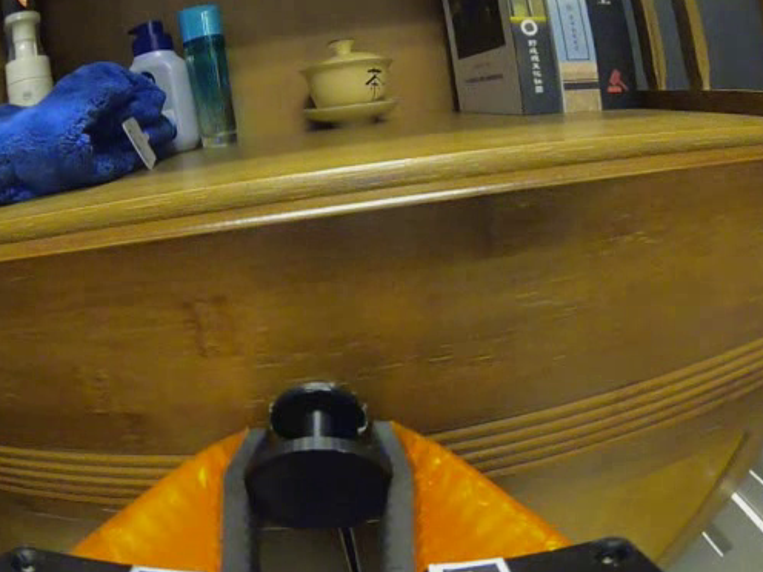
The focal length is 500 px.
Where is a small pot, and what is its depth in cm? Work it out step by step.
Location: (349, 76)
Opposite edges: (307, 77), (388, 66)
Size in pixels = sqrt((388 - 307)^2 + (77 - 66)^2) = 82 px
Actual size: about 7.3 cm
Distance from the camera = focal length * actual size / size in pixels = 500 * 7.3 / 82 = 44.5 cm
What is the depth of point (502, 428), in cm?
16.1
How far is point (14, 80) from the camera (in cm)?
39.2
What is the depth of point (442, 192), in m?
0.14
